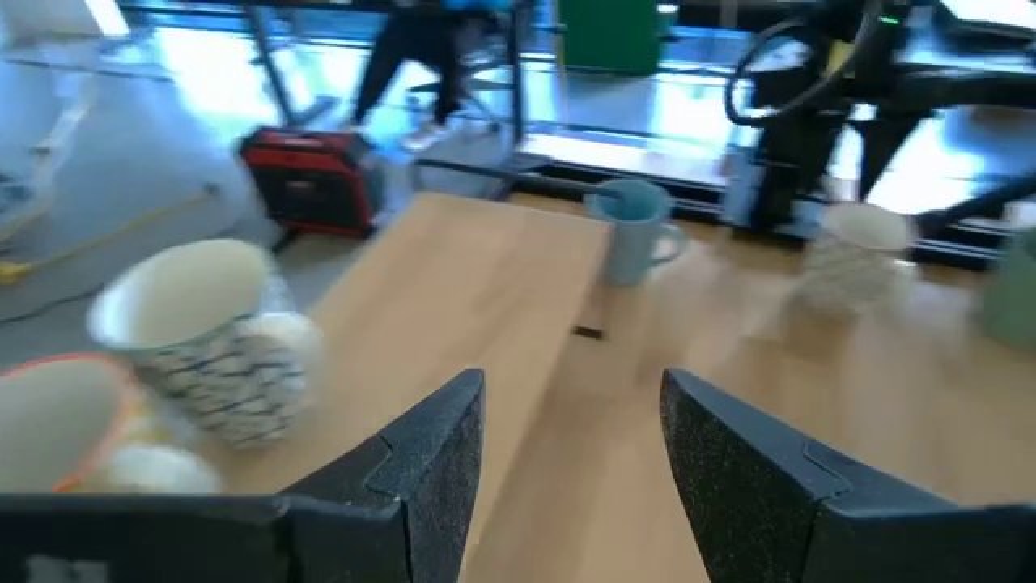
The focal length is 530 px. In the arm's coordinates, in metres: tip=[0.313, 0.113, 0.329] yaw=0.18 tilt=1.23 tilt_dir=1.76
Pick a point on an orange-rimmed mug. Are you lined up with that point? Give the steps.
Orange-rimmed mug: at (102, 451)
Where the gripper would land if lowered vertically: below the image
Gap right in the image: about -0.173 m
Gap up in the image: about 0.043 m
Image right, in the arm's axes = (cos(yaw), sin(yaw)) = (cos(0.18), sin(0.18)) = (0.984, 0.179)
Image up, in the arm's axes = (-sin(yaw), cos(yaw)) = (-0.179, 0.984)
Move = gap right * image right + gap up * image up = -0.173 * (0.984, 0.179) + 0.043 * (-0.179, 0.984) = (-0.178, 0.011) m
New position = tip + move = (0.313, 0.113) + (-0.178, 0.011) = (0.135, 0.124) m
Length of the move = sqrt((-0.178)^2 + 0.011^2) = 0.178 m
Lined up (within 0.02 m)? 0.178 >= 0.02, so no
